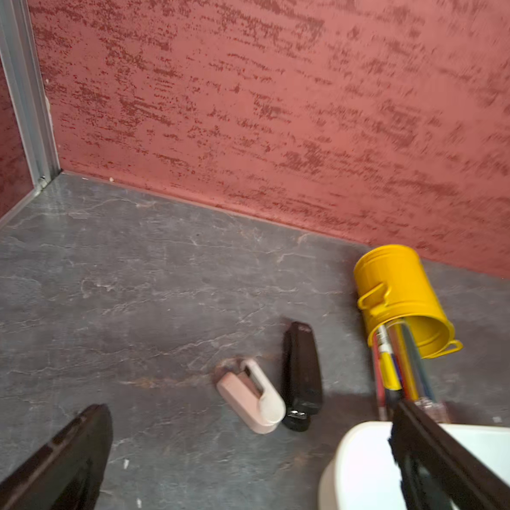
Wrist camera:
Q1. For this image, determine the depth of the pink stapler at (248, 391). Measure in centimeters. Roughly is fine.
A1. ~28 cm

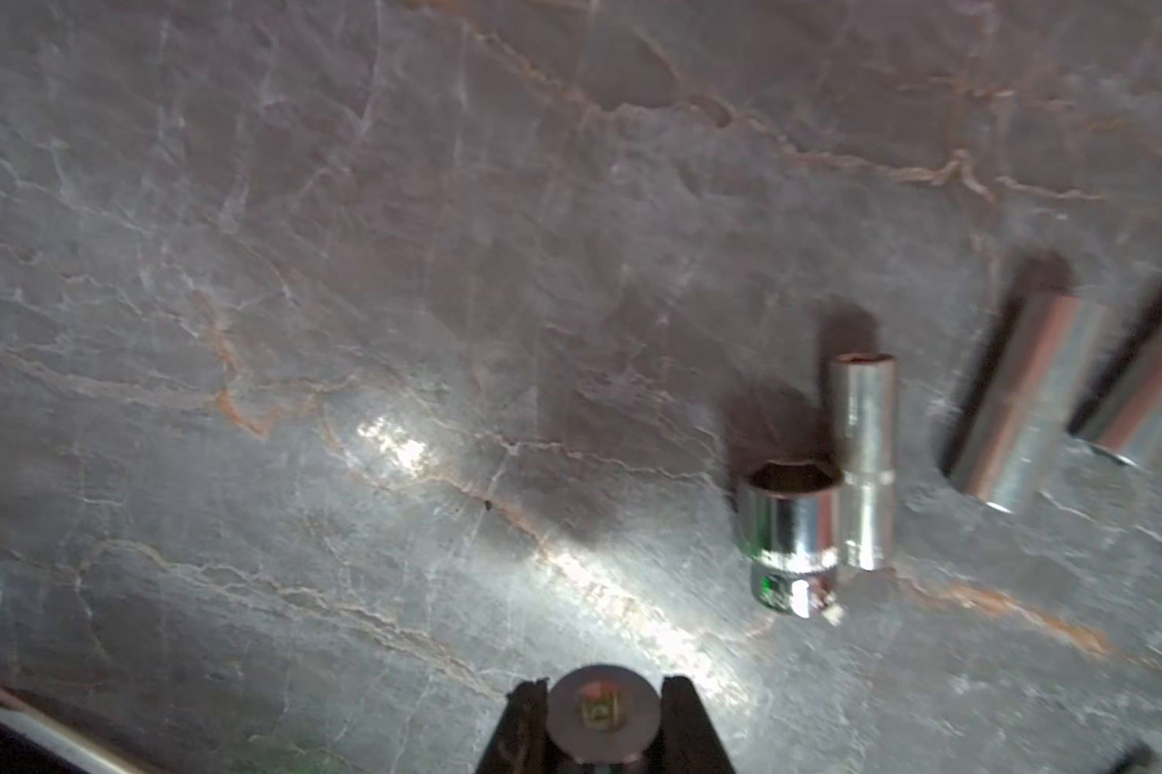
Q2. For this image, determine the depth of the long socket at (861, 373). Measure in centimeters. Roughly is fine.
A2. ~12 cm

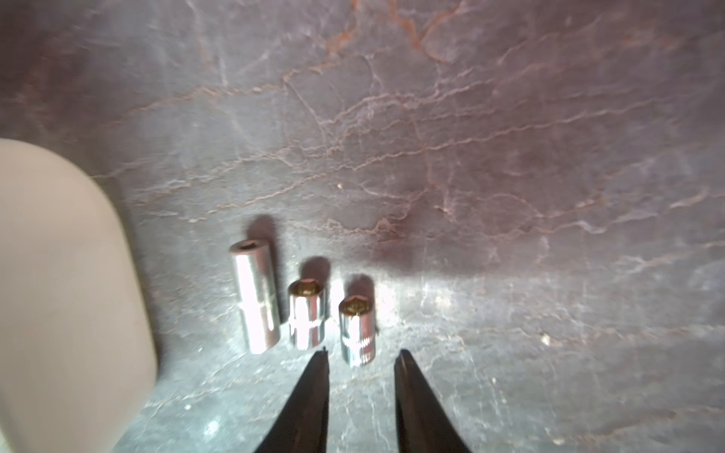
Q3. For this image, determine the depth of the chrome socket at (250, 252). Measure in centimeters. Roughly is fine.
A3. ~11 cm

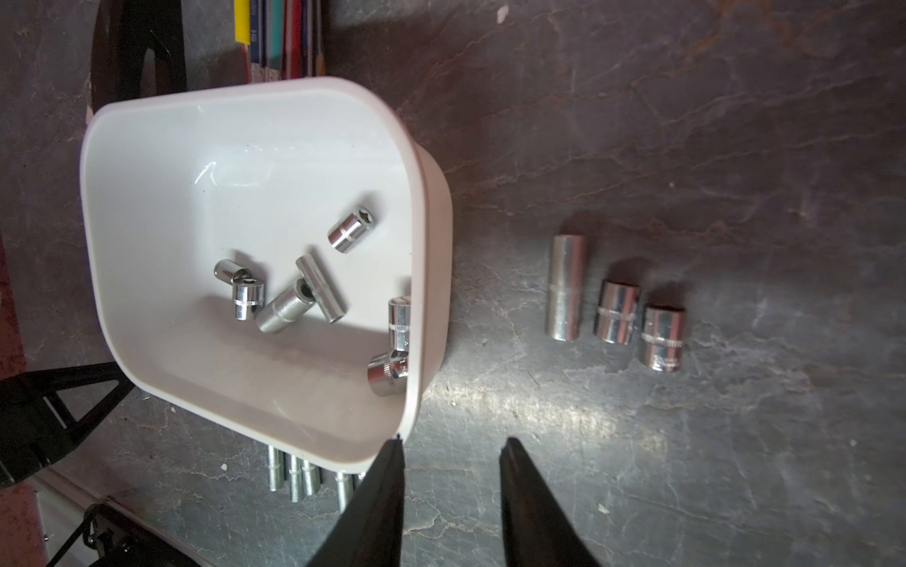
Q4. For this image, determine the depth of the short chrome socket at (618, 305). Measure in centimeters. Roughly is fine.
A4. ~14 cm

